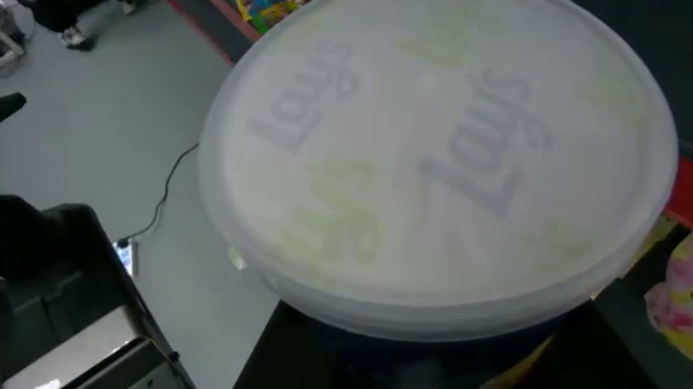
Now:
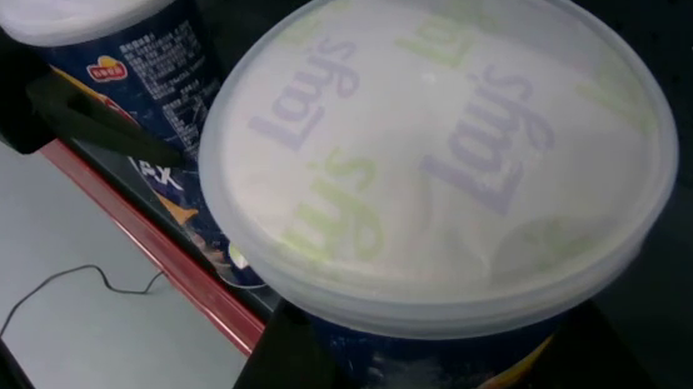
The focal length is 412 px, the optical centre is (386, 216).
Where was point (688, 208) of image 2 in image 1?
out of view
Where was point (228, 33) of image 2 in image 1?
out of view
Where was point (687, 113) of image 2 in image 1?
out of view
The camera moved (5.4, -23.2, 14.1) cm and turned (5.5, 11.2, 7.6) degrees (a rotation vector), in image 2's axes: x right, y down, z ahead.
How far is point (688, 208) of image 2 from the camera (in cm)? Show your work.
Same point in image 1: out of view, so can't triangulate
Depth ~ 32.3 cm
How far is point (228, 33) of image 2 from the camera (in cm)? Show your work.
Same point in image 1: out of view, so can't triangulate
Depth ~ 53.7 cm
